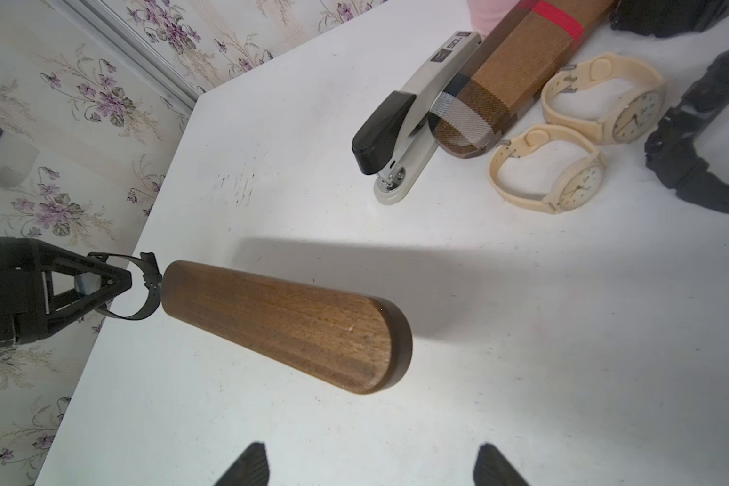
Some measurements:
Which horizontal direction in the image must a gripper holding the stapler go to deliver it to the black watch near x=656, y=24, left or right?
Right
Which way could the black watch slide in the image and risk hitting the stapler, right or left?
Left
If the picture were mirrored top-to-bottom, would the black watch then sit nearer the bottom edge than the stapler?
Yes
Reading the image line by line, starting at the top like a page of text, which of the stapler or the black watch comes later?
The stapler
